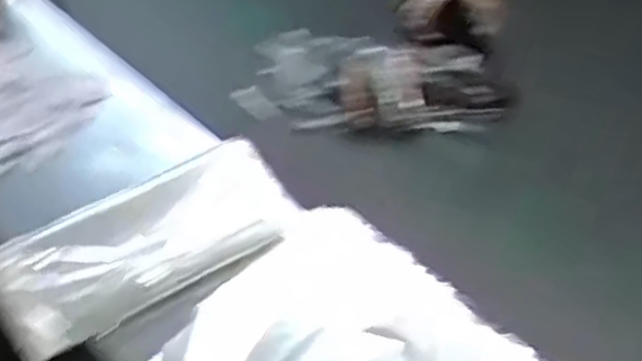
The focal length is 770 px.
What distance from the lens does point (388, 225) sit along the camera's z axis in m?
1.018

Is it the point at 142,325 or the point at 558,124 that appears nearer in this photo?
the point at 142,325

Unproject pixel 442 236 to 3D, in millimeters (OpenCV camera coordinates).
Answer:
(159, 74, 1017)

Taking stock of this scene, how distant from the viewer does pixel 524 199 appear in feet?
3.169

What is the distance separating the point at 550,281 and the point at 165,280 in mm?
553

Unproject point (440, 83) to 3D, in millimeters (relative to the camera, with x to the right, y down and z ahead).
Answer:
(136, -110, 877)

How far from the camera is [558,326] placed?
3.466 feet

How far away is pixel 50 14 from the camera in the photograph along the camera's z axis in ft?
3.215

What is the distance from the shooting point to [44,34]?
0.983m

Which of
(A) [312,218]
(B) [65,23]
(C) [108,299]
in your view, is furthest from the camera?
(B) [65,23]

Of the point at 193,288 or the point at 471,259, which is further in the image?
the point at 471,259

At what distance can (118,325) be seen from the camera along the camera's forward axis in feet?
2.323

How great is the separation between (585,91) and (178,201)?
0.472 m

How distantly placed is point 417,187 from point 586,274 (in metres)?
0.272

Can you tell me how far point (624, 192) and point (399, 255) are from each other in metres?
0.363

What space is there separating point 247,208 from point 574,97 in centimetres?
39.6

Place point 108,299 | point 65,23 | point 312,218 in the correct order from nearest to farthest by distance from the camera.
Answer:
point 108,299 → point 312,218 → point 65,23

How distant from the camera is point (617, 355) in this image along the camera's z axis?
3.481ft

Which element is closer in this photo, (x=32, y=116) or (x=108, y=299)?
(x=108, y=299)

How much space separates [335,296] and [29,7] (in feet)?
1.760

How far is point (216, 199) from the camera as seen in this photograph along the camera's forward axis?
79.6 cm

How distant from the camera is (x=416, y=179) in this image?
95.1 cm

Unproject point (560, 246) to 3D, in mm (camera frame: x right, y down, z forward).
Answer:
(314, 87, 1015)
